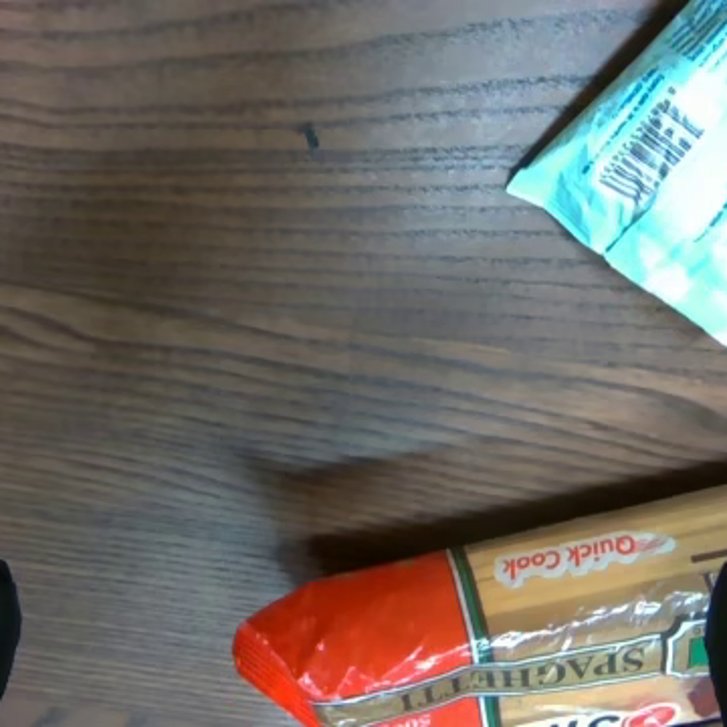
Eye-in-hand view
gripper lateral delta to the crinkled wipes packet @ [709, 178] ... 88 millimeters to the right.
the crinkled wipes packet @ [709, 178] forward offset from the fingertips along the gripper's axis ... 93 millimeters.
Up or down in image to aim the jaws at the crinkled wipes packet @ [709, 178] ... Up.
